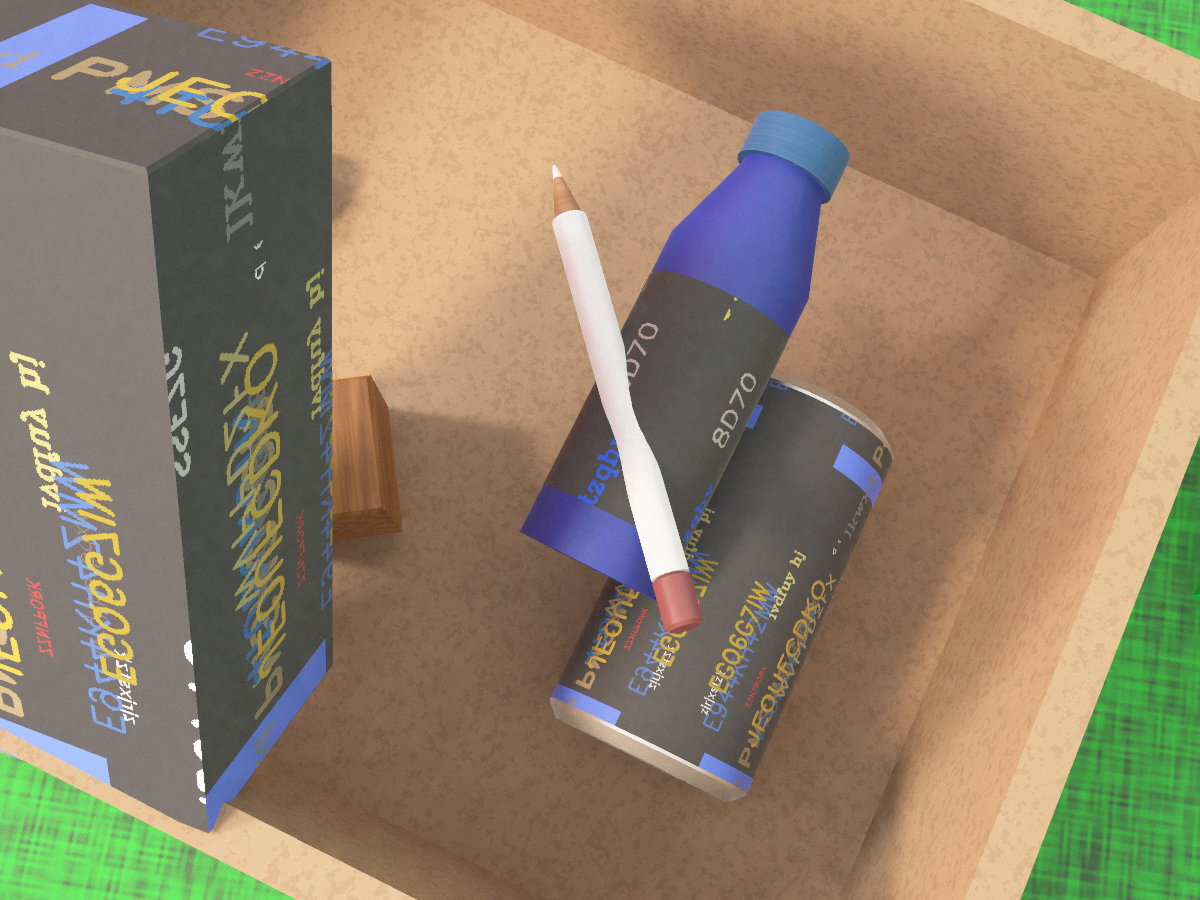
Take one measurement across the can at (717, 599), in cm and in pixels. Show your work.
Real size ≈ 12.1 cm
Edge pixels: (641, 760), (819, 388)
Apparent size = √((819 - 641)² + (760 - 388)²) = 412 px
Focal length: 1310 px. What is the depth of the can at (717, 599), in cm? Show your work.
Depth = focal length · real size / apparent size = 1310 · 12.1 / 412 = 38.5 cm
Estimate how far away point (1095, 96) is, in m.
0.375
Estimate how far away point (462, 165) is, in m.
0.473
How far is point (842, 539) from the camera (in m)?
0.393
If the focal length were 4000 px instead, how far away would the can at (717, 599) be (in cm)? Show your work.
Depth = focal length · real size / apparent size = 4000 · 12.1 / 412 = 117.5 cm
